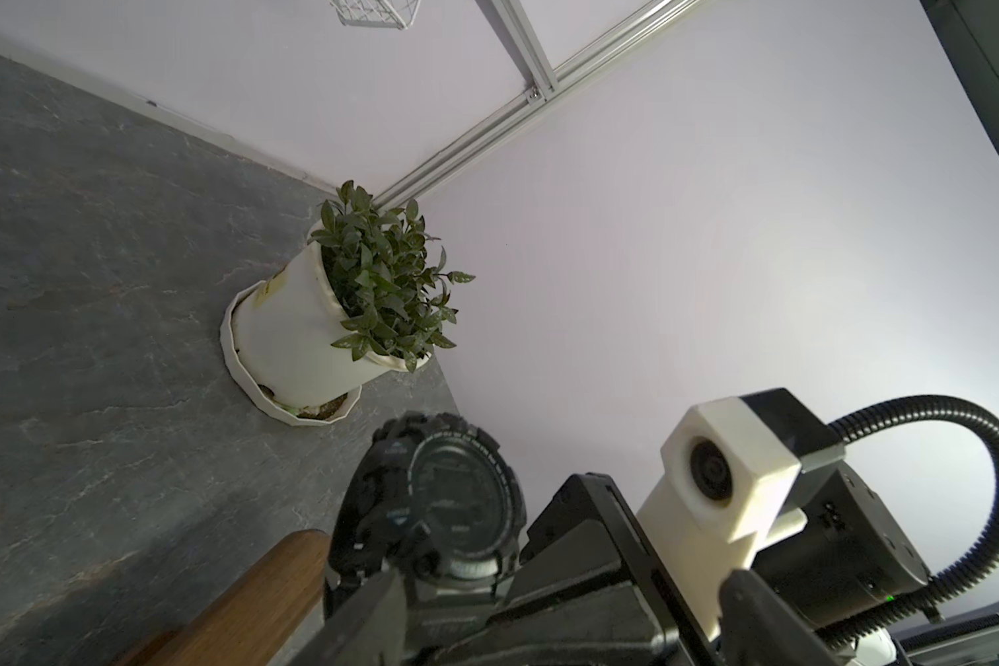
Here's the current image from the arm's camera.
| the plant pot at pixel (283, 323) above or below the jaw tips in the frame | Above |
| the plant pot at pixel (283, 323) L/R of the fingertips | Left |
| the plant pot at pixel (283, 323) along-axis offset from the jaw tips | 31.9 centimetres |
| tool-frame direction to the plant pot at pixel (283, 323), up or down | Down |
